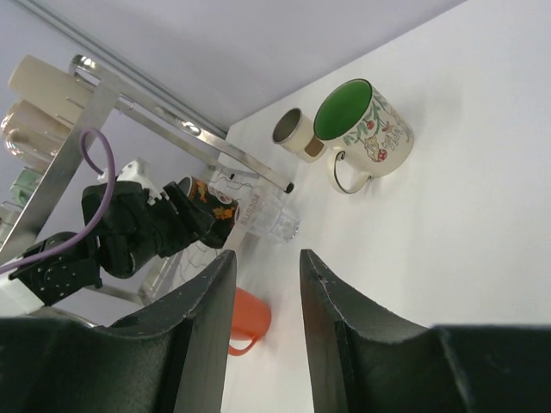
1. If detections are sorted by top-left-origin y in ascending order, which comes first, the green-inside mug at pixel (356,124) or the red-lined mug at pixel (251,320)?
the green-inside mug
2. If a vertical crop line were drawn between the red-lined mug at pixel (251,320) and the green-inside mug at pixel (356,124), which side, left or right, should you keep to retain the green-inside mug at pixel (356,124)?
right
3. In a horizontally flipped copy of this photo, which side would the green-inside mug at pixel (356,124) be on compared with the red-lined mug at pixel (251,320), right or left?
left
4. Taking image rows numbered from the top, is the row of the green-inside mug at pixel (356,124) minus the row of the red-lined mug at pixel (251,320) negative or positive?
negative
